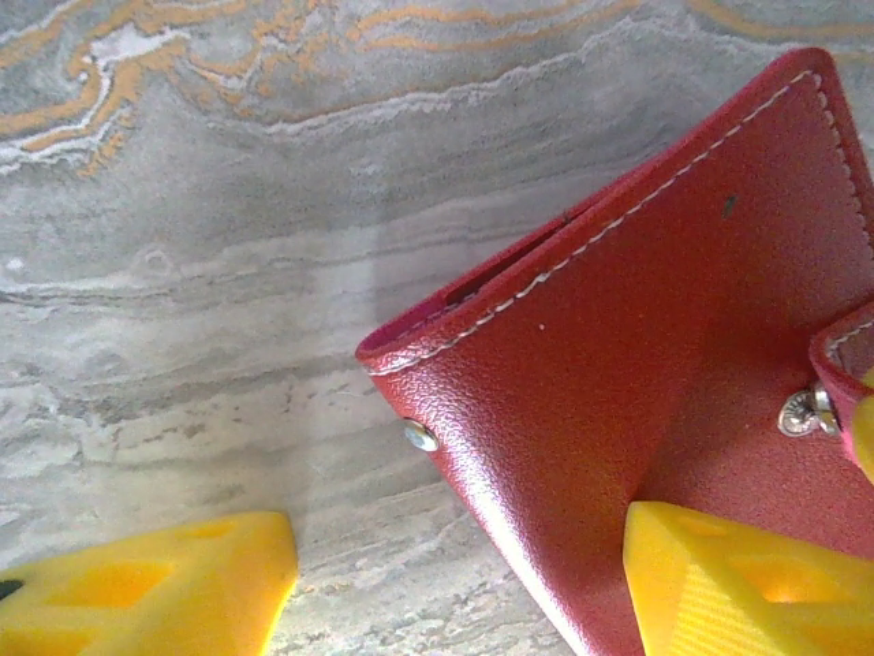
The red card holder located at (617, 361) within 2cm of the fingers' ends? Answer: Nope
